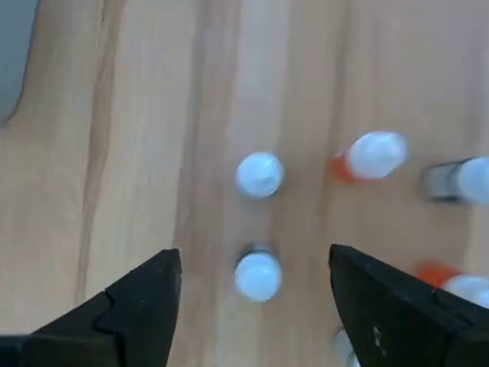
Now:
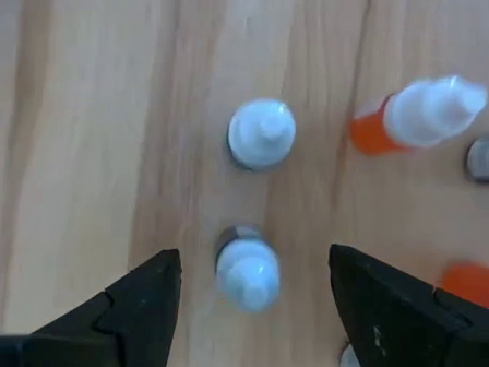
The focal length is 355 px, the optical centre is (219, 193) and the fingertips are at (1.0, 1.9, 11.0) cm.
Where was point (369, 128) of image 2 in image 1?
[339, 166]
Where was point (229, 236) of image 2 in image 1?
[246, 251]
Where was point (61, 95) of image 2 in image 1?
[120, 155]
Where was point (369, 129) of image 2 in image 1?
[340, 167]
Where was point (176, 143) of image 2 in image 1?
[202, 183]
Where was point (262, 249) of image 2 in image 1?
[268, 259]
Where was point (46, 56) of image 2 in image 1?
[109, 128]
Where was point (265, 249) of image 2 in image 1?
[271, 259]
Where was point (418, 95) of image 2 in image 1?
[365, 146]
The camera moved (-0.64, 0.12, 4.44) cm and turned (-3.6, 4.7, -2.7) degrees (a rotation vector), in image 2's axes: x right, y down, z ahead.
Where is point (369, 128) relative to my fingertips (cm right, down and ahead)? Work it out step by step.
In image 1: (339, 166)
Lens distortion: small
With the camera's turn undone = (339, 166) rotated by (3.6, -4.7, 2.7) degrees = (310, 149)
Shift in x = 310 - 369 = -59 px
Pixels from centre = 310 - 219 = 91 px
Depth = (focal length · move right - pixels from centre · move ahead) / shift = (355 · (-0.64) - 91 · 4.44) / (-59) = (-227.2 - 404.04) / (-59) = -631.24 / (-59) = 10.7 cm
Right of the camera = (x - centre x) · depth / focal length = (369 - 219) · 10.7 / 355 = 4.5 cm
Down from the camera = (y - centre y) · depth / focal length = (128 - 193) · 10.7 / 355 = -2.0 cm
From the fingertips = (right, down, depth) - fingertips = (4.5, -2.0, 10.7) - (1.0, 1.9, 11.0) = (3.5, -3.9, -0.3) cm
Between the fingers? no
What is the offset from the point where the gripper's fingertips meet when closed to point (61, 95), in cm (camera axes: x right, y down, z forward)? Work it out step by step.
In image 1: (120, 155)
Lens distortion: small
With the camera's turn undone = (120, 155) rotated by (3.6, -4.7, 2.7) degrees = (89, 125)
Shift in y = 125 - 95 = 30 px
Pixels from centre = 125 - 193 = -68 px
Depth = (focal length · move down - pixels from centre · move ahead) / shift = (355 · 0.12 - (-68) · 4.44) / 30 = (42.6 - (-301.92)) / 30 = 344.52 / 30 = 11.5 cm
Right of the camera = (x - centre x) · depth / focal length = (61 - 219) · 11.5 / 355 = -5.1 cm
Down from the camera = (y - centre y) · depth / focal length = (95 - 193) · 11.5 / 355 = -3.2 cm
From the fingertips = (right, down, depth) - fingertips = (-5.1, -3.2, 11.5) - (1.0, 1.9, 11.0) = (-6.1, -5.1, 0.5) cm
Between the fingers? no
